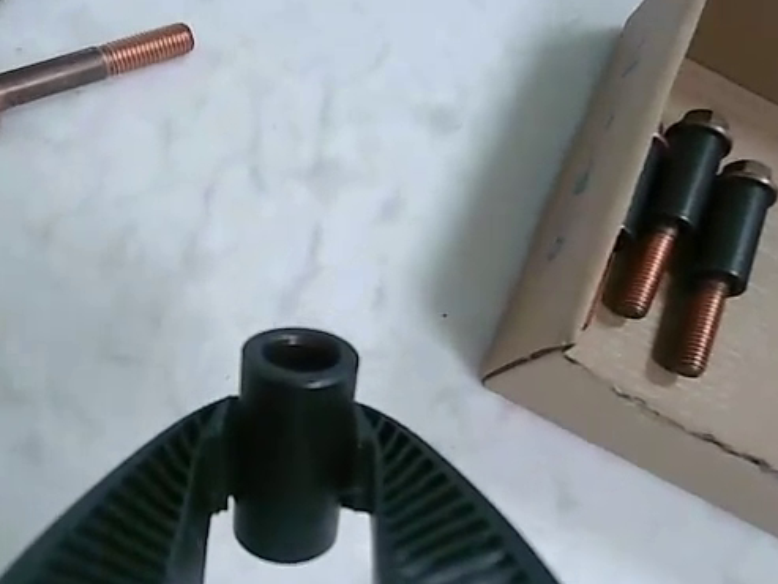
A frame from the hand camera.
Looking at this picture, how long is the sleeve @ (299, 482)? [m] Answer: Approximately 0.04 m
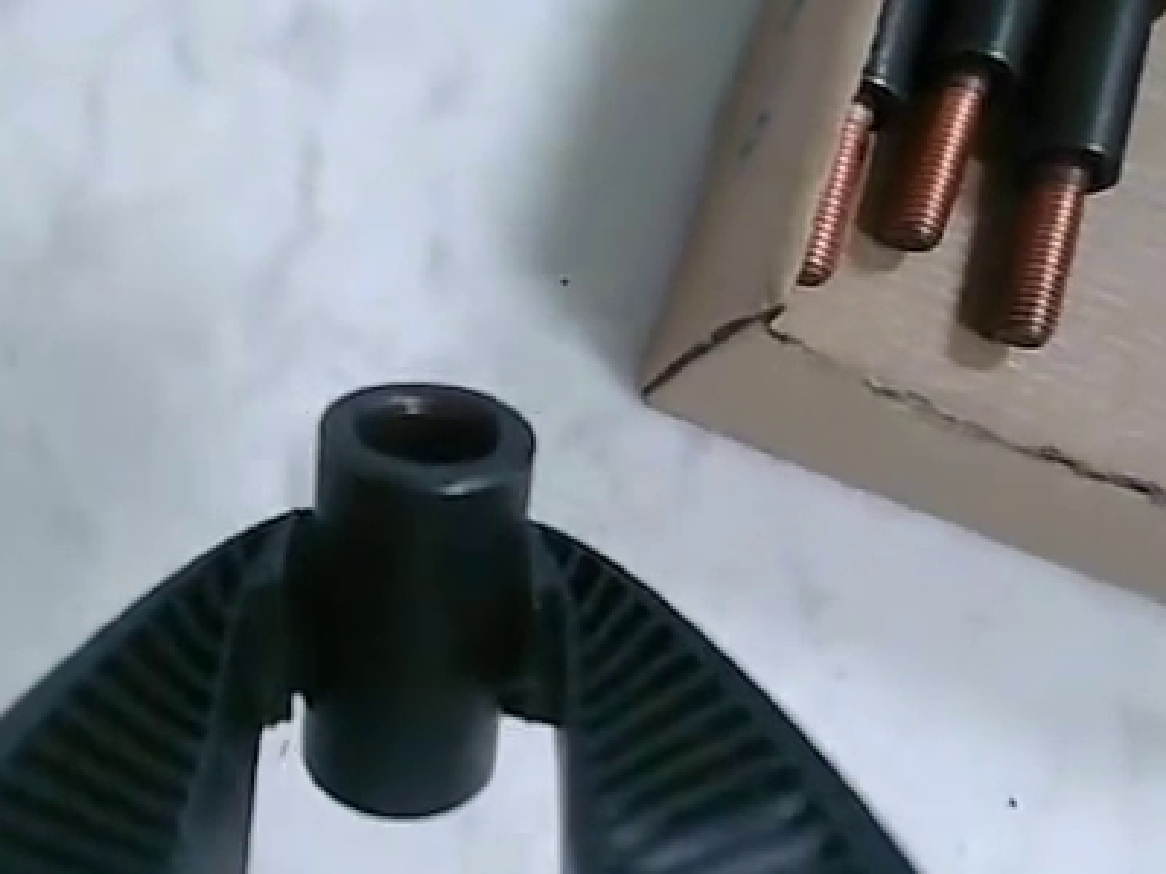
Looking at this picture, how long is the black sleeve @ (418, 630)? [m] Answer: Approximately 0.04 m
